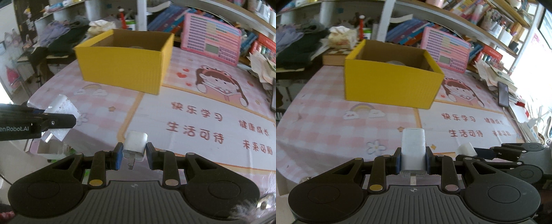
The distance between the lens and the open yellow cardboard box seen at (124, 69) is 29.8 centimetres.
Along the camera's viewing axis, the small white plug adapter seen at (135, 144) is 13.2 centimetres out.
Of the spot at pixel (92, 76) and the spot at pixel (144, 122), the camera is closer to the spot at pixel (144, 122).
